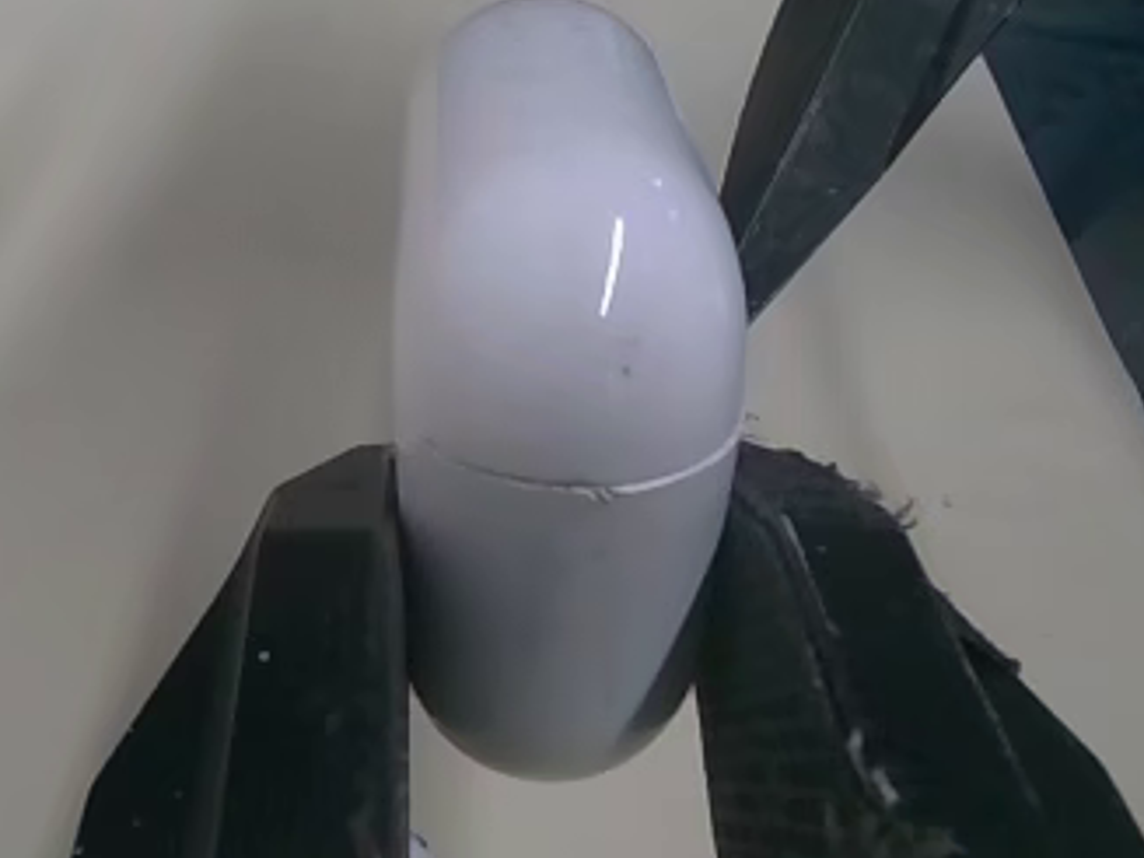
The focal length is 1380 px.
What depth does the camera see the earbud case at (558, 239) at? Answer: Around 7.2 centimeters
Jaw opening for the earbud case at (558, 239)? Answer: Around 2.0 centimeters
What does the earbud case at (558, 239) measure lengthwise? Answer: Around 5.1 centimeters
